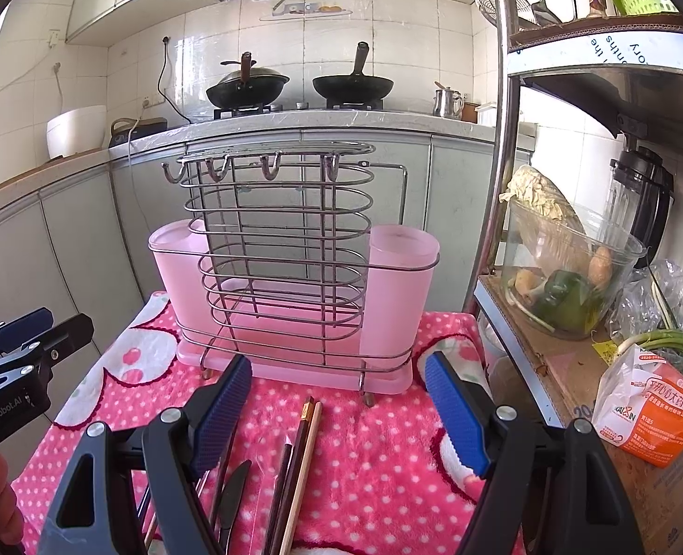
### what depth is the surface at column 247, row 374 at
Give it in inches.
Approximately 4.2 in.

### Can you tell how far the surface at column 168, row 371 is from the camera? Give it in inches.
I'd say 11.9 in.

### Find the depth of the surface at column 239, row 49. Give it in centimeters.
Roughly 102.8 cm.

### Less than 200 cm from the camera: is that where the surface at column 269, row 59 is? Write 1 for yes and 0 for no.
1

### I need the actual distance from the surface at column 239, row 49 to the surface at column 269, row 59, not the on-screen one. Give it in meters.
Straight line: 0.179 m.

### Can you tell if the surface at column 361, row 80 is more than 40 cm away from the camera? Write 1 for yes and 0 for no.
1

